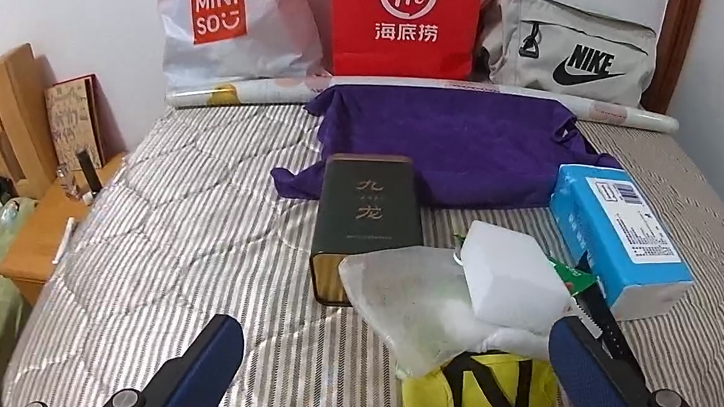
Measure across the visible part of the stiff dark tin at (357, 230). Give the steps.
Actual size: about 7.8 cm
Opposite edges: (314, 229), (422, 233)
Size in the image = sqrt((422 - 314)^2 + (233 - 229)^2) = 108 px
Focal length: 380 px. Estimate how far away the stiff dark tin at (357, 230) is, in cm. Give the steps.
Distance = focal length * actual size / size in the image = 380 * 7.8 / 108 = 27.4 cm
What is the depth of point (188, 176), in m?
0.399
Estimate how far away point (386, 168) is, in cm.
32.6
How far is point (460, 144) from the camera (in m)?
0.471
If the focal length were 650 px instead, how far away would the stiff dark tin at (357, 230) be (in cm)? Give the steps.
Distance = focal length * actual size / size in the image = 650 * 7.8 / 108 = 46.9 cm
